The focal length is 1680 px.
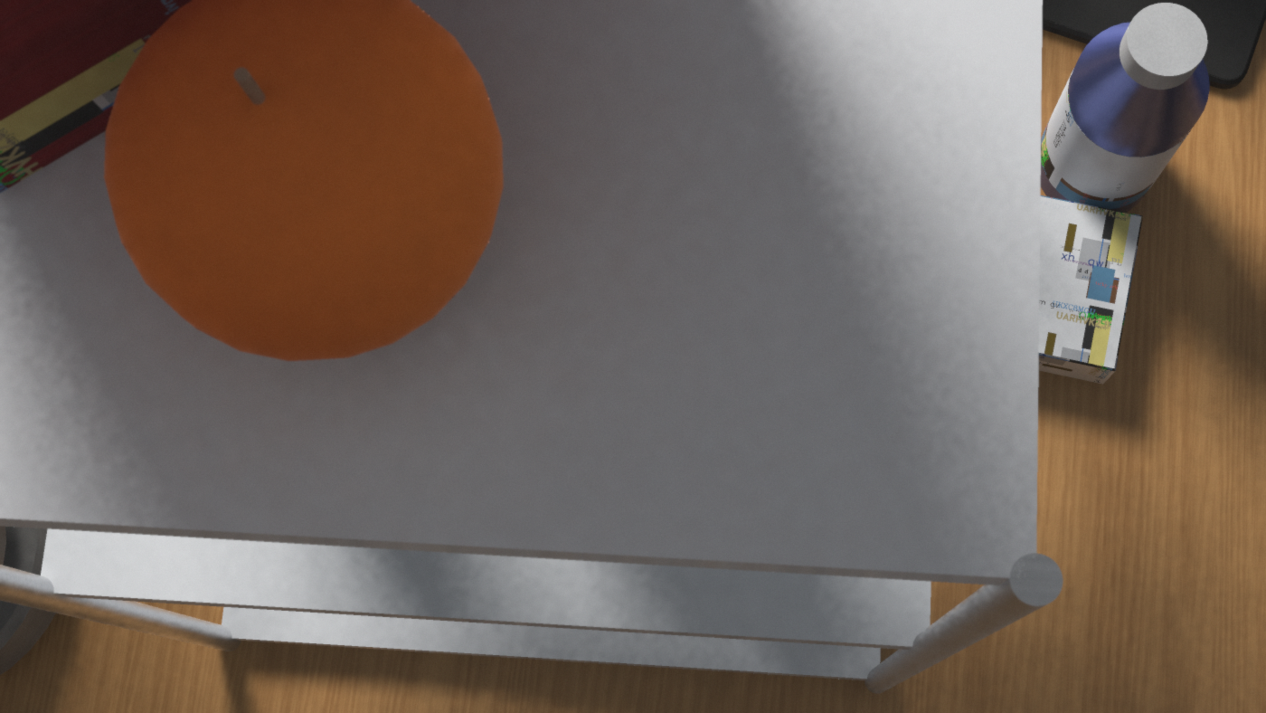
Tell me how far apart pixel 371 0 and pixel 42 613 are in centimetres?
50.9

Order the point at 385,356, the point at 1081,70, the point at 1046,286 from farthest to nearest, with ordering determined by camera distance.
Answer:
the point at 1046,286 > the point at 1081,70 > the point at 385,356

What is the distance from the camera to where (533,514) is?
0.340 meters

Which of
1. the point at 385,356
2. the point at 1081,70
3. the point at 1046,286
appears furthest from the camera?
the point at 1046,286

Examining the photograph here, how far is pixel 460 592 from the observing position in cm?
53.2

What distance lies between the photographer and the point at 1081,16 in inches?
30.61

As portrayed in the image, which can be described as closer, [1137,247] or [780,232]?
[780,232]

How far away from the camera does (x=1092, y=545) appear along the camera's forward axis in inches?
28.67

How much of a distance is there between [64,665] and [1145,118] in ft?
1.688

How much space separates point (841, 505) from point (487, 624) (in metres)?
0.409

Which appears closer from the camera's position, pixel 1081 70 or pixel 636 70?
pixel 636 70

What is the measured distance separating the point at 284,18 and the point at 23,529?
0.491 metres

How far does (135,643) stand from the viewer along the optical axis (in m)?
0.744

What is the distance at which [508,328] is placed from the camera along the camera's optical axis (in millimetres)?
349

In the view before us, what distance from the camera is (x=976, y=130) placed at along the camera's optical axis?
353 mm

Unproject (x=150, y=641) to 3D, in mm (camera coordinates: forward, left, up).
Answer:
(744, 213, -126)

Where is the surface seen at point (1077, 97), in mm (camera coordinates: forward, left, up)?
(677, -179, 104)

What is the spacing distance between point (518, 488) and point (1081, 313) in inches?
17.46

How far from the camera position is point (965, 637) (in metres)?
0.417

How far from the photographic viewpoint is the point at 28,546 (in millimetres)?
722

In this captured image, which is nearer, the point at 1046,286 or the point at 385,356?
the point at 385,356

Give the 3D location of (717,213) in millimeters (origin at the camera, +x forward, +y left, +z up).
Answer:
(352, -18, 30)

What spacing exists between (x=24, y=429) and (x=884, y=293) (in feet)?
0.593
